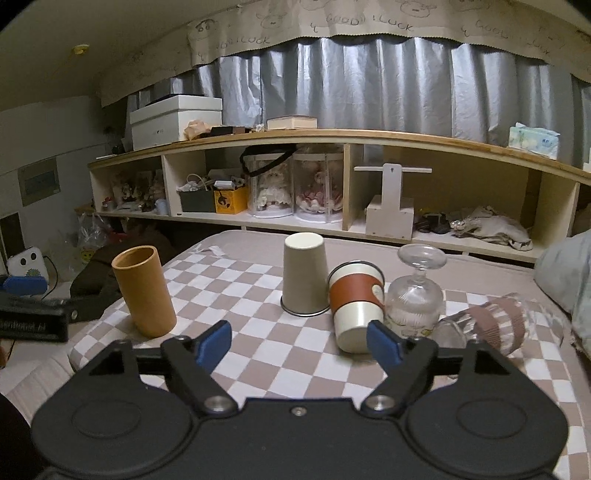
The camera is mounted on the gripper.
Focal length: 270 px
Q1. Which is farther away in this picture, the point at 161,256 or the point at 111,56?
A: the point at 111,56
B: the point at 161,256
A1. A

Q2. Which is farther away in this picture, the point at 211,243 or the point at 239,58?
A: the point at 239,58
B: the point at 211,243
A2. A

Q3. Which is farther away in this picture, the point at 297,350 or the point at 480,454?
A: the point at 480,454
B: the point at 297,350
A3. B

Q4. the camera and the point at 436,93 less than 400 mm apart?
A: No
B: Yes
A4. A

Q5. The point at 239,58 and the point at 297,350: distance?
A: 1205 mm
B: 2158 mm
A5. A

